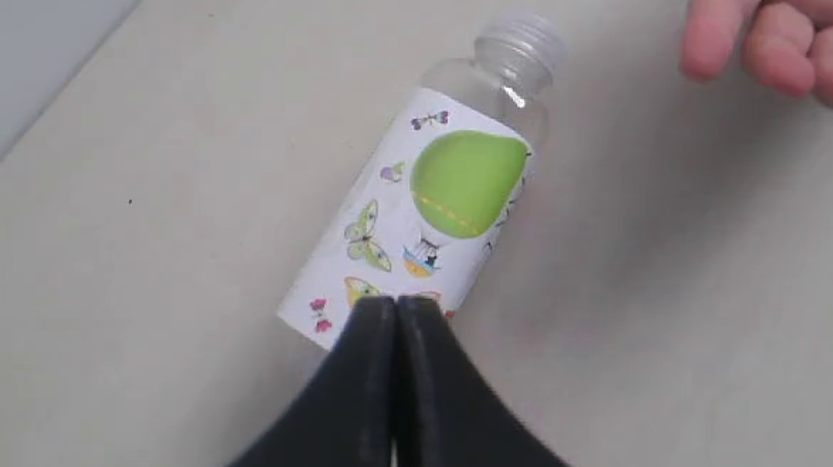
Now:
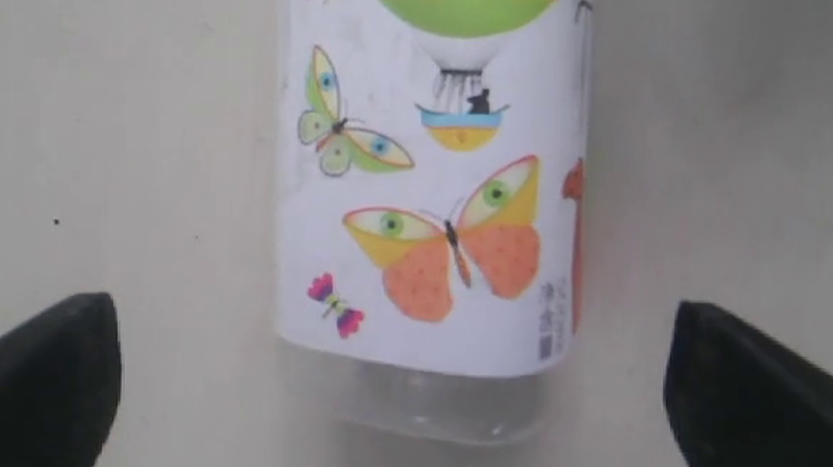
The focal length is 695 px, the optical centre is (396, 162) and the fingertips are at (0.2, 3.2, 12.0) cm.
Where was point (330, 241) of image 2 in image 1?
[333, 285]
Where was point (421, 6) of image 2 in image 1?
[428, 208]
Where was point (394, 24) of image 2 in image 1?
[413, 209]
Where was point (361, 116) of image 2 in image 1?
[378, 239]
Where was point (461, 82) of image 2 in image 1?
[427, 248]
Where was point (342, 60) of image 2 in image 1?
[382, 211]
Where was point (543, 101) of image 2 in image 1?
[455, 273]
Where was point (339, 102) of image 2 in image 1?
[371, 228]
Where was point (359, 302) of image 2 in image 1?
[332, 318]
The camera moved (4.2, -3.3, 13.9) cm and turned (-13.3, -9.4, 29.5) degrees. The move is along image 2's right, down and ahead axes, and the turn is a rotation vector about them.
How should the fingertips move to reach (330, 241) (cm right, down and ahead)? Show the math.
Same point in image 1: (333, 285)
Lens distortion: small
With the camera's turn undone = (333, 285) rotated by (13.3, 9.4, -29.5) degrees = (470, 115)
Disparity in x = 470 - 330 = 140 px
Pixels from centre = 470 - 396 = 74 px
Depth = (focal length * move right - pixels from centre * move ahead) / disparity = (695 * 4.2 - 74 * 13.9) / 140 = (2919 - 1028.6) / 140 = 1890.4 / 140 = 13.5 cm
Right of the camera = (x - centre x) * depth / focal length = (330 - 396) * 13.5 / 695 = -1.3 cm
Down from the camera = (y - centre y) * depth / focal length = (241 - 162) * 13.5 / 695 = 1.5 cm
From the fingertips = (right, down, depth) - fingertips = (-1.3, 1.5, 13.5) - (0.2, 3.2, 12.0) = (-1.5, -1.7, 1.5) cm
Between the fingers? no
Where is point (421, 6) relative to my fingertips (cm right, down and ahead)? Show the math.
Same point in image 1: (428, 208)
Lens distortion: small
With the camera's turn undone = (428, 208) rotated by (13.3, 9.4, -29.5) degrees = (518, -1)
Disparity in x = 518 - 421 = 97 px
Pixels from centre = 518 - 396 = 122 px
Depth = (focal length * move right - pixels from centre * move ahead) / disparity = (695 * 4.2 - 122 * 13.9) / 97 = (2919 - 1695.8) / 97 = 1223.2 / 97 = 12.6 cm
Right of the camera = (x - centre x) * depth / focal length = (421 - 396) * 12.6 / 695 = 0.5 cm
Down from the camera = (y - centre y) * depth / focal length = (6 - 162) * 12.6 / 695 = -2.8 cm
From the fingertips = (right, down, depth) - fingertips = (0.5, -2.8, 12.6) - (0.2, 3.2, 12.0) = (0.3, -6.0, 0.6) cm
Between the fingers? no
